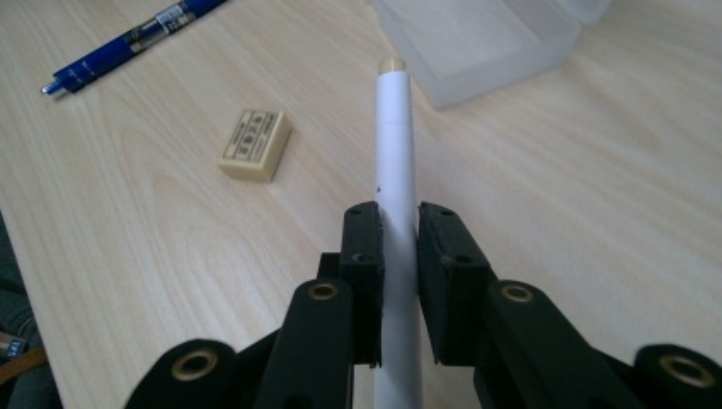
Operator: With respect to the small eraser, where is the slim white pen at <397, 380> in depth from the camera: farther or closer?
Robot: closer
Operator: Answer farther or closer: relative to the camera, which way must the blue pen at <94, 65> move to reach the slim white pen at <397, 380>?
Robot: closer
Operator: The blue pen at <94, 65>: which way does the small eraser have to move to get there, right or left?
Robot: left
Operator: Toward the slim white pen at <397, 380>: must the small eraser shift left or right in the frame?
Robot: right
